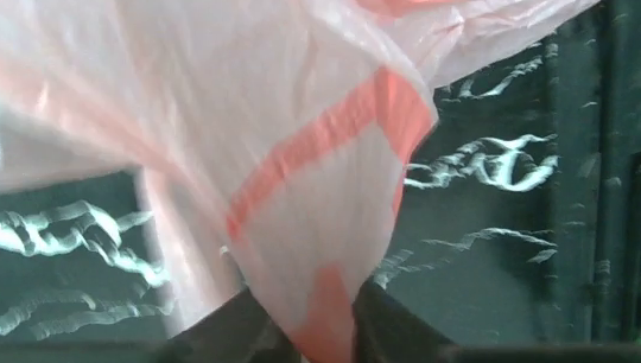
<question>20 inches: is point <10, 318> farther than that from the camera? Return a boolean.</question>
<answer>False</answer>
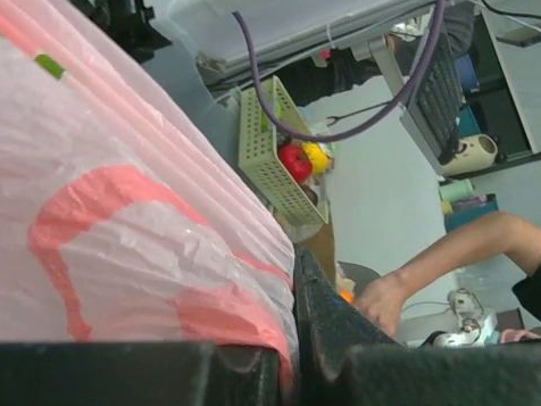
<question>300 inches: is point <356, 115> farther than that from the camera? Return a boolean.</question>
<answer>False</answer>
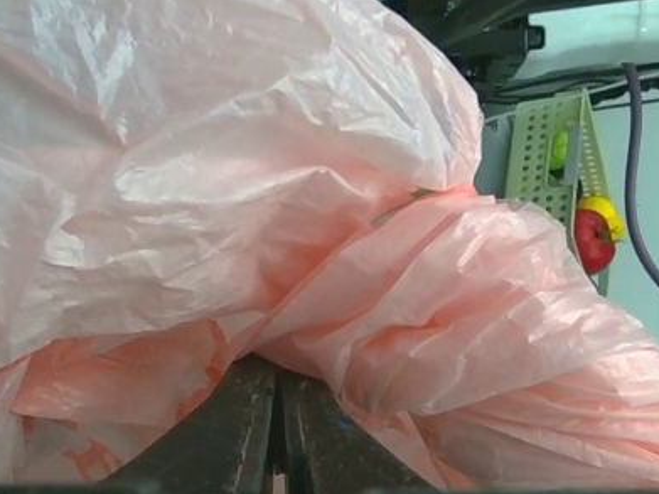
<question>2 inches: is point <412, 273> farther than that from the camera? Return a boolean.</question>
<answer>True</answer>
